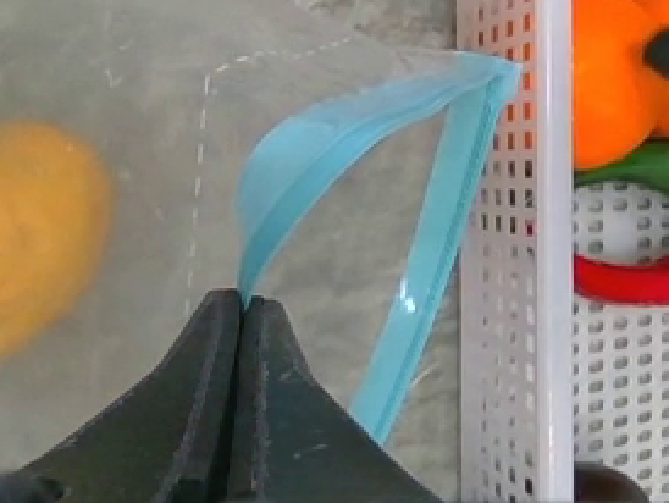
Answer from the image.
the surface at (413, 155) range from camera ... 411 millimeters.
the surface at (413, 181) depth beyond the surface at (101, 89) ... 72 millimeters.
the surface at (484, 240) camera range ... 391 millimeters.
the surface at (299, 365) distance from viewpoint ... 114 millimeters.
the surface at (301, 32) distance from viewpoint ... 377 millimeters.
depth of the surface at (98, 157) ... 336 millimeters.
